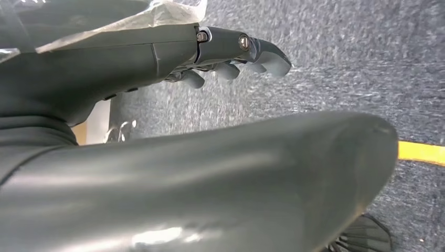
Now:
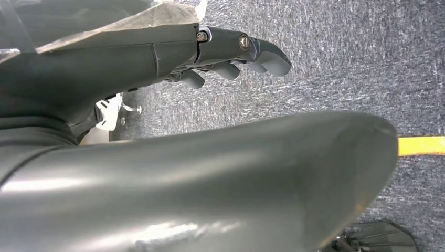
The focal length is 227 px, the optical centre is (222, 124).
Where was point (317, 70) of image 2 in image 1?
[332, 59]
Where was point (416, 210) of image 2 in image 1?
[399, 211]
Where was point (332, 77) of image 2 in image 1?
[347, 69]
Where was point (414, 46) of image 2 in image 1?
[439, 50]
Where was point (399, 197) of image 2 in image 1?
[385, 196]
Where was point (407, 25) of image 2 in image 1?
[437, 25]
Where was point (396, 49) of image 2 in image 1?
[419, 50]
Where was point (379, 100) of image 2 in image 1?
[389, 100]
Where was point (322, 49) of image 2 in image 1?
[342, 36]
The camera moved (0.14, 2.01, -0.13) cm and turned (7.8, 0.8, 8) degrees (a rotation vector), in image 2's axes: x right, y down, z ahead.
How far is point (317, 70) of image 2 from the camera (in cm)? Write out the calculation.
In image 1: (332, 59)
Lens distortion: small
With the camera's turn undone = (332, 59) rotated by (-7.8, -0.8, -8) degrees = (317, 78)
Parallax in y = 78 − 70 = 8 px, too small to triangulate
Depth by eye ≈ 63.1 cm
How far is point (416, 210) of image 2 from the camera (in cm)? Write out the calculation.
In image 1: (399, 211)
Lens distortion: small
With the camera's turn undone = (399, 211) rotated by (-7.8, -0.8, -8) degrees = (417, 220)
Parallax in y = 220 − 210 = 10 px
Pixels from centre = 220 − 124 = 96 px
Depth = (focal length × move down − pixels from centre × move ahead) / parallax = (227 × 2.01 − 96 × (-0.13)) / 10 = (456.27 − (-12.48)) / 10 = 468.75 / 10 = 46.9 cm
